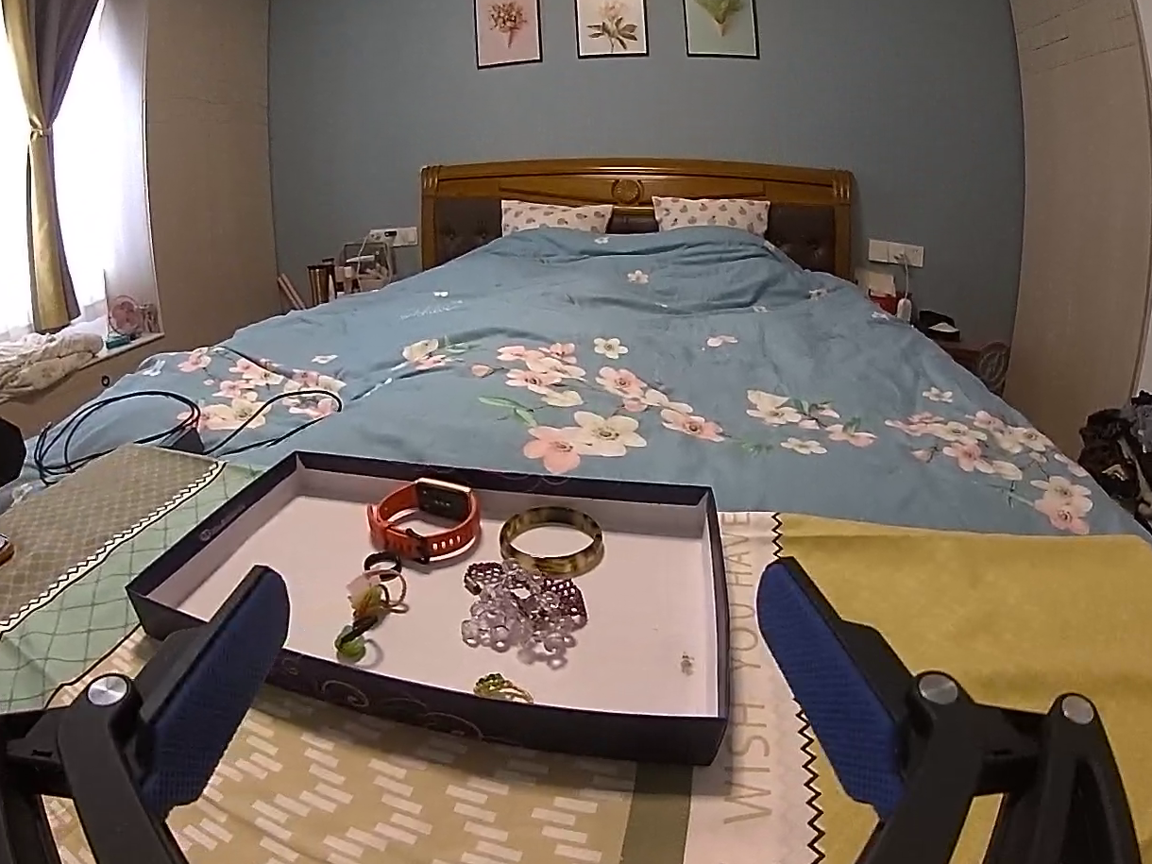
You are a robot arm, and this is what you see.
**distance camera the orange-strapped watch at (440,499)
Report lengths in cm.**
Approx. 37.5 centimeters.

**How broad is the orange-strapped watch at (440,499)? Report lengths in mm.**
Approx. 70 millimeters.

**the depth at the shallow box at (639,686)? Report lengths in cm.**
Approx. 23.8 centimeters.

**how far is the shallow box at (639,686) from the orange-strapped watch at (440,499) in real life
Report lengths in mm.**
Approx. 185 millimeters.

